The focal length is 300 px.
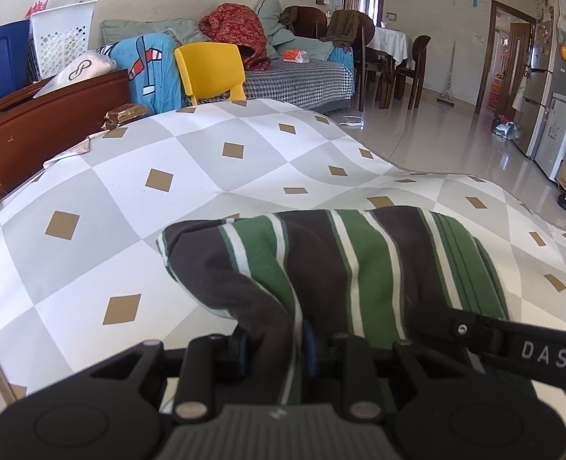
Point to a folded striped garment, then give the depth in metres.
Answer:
(350, 266), 0.168 metres

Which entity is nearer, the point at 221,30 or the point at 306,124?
the point at 306,124

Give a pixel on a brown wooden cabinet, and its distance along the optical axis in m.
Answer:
(46,128), 0.486 m

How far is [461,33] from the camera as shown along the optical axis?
313.3 centimetres

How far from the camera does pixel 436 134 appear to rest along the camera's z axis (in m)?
2.102

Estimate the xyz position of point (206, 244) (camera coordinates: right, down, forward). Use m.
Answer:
(-0.041, 0.007, 0.152)

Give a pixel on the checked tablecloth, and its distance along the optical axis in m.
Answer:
(121, 227), 0.397 m

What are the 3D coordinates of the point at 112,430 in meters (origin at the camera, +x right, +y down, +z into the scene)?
(-0.037, 0.042, 0.045)

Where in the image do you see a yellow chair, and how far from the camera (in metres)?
[212,70], 0.782 metres

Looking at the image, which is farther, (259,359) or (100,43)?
(100,43)

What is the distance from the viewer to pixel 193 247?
15.3 cm

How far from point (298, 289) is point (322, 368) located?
70 mm

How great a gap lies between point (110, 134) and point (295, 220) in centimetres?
52.3

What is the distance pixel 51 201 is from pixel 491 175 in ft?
7.180

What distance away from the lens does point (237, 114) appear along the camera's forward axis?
0.710 metres

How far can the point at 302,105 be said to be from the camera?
1.466 metres

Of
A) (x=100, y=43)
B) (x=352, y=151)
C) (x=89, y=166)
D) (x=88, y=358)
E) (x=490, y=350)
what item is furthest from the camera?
(x=100, y=43)

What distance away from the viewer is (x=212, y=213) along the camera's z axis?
460 millimetres

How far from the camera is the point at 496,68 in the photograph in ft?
10.586

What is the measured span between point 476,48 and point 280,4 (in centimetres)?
335.4

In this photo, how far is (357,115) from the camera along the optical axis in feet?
6.692
